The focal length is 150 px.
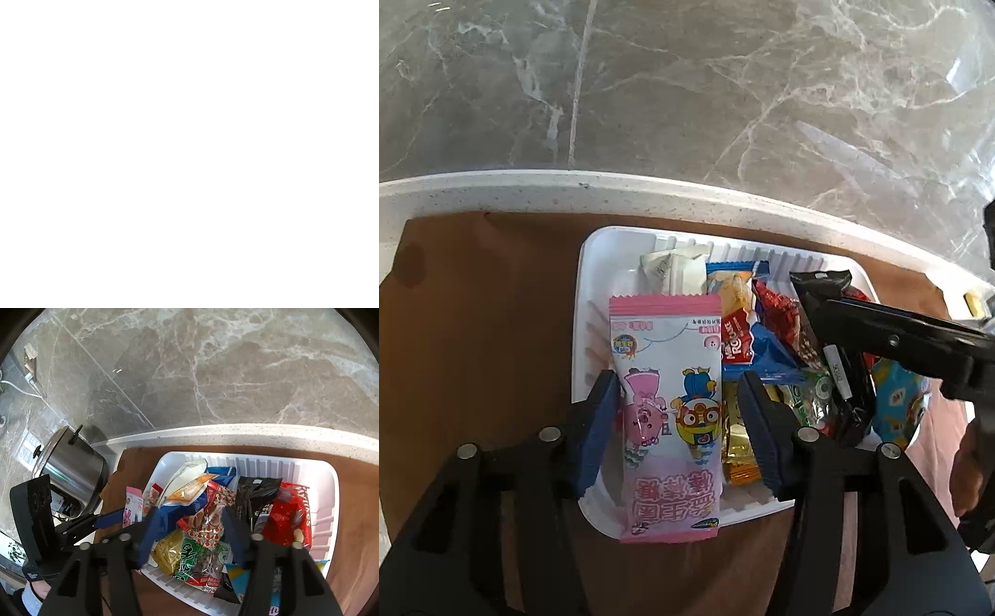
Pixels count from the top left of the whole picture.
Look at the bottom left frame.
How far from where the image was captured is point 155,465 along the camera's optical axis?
274 millimetres

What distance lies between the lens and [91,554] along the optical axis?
0.186 ft

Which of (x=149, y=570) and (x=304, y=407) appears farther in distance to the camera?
(x=149, y=570)

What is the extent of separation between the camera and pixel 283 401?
119mm

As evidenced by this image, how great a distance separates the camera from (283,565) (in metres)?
0.058

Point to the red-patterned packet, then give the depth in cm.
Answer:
[209, 521], 14.1 cm

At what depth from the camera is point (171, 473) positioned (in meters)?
0.261

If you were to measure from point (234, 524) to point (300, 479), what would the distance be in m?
0.126

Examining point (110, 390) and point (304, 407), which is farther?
point (110, 390)

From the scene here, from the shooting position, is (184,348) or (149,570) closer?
(184,348)

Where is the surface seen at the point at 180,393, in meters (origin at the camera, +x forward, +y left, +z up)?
(0.167, 0.013, 0.100)

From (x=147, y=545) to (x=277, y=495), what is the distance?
0.381 ft

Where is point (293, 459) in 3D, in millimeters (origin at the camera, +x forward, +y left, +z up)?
(143, -126, 14)

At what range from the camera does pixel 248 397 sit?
0.136 m

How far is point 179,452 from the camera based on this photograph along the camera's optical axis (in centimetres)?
24.4

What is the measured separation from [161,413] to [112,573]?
0.221m

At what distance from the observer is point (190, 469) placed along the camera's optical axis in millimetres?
211

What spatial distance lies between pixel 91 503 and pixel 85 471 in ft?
0.287
